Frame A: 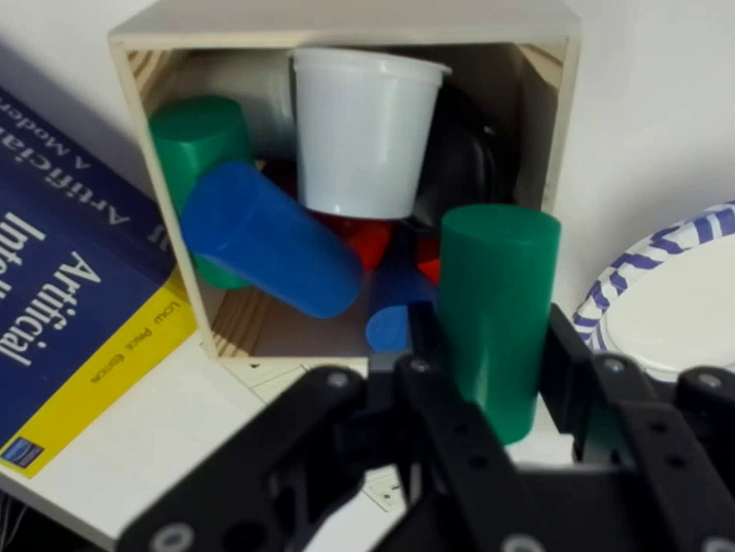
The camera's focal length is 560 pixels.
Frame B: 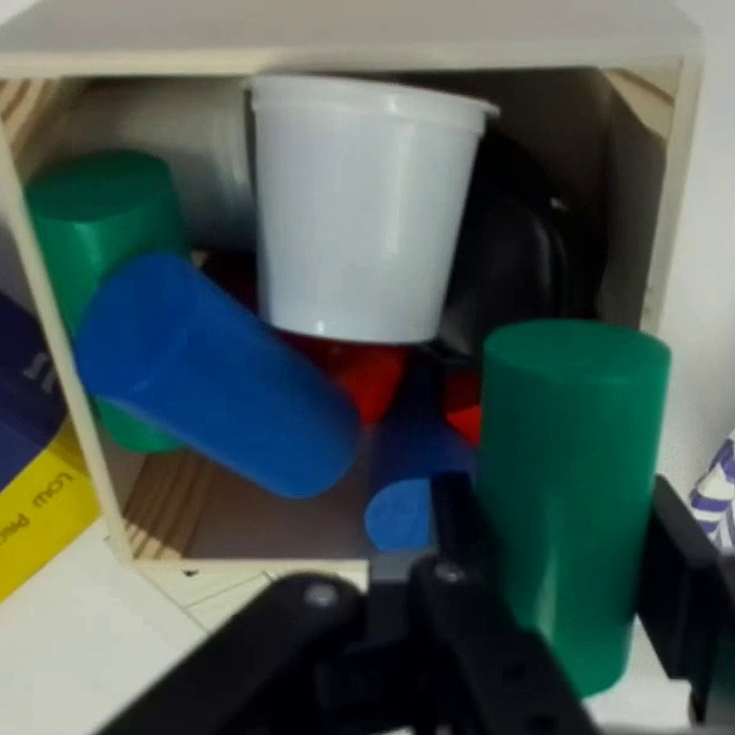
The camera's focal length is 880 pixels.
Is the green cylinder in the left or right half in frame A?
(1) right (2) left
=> 1
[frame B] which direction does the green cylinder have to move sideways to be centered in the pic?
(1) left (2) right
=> 1
